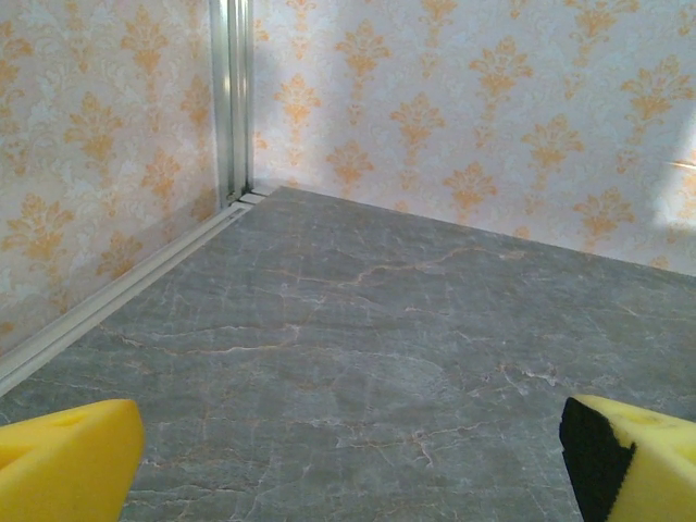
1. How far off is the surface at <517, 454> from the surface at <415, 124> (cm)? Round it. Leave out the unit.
35
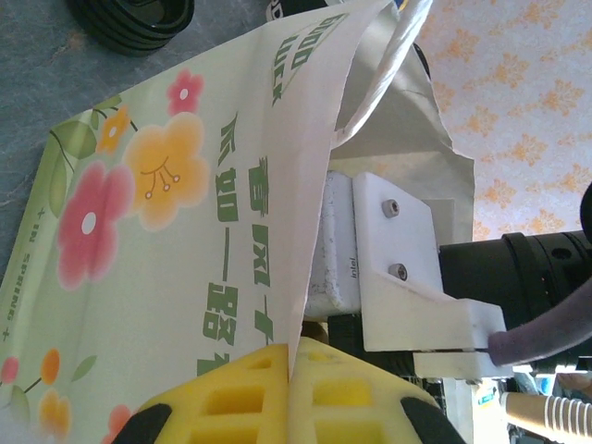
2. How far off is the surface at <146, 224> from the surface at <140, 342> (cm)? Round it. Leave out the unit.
5
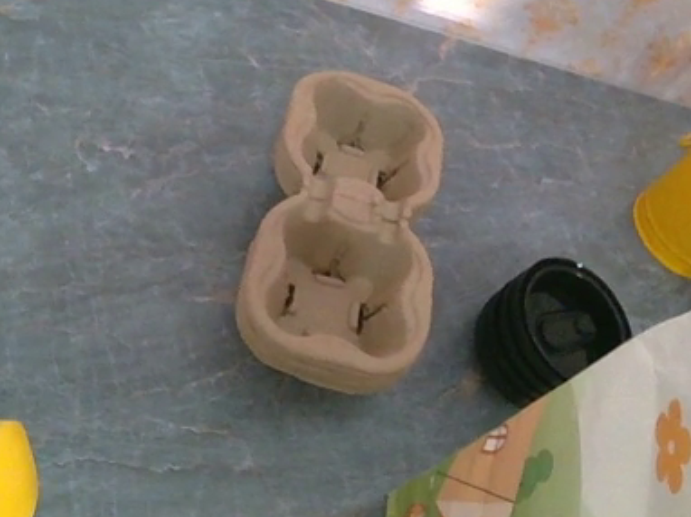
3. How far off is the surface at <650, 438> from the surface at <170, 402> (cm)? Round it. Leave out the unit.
27
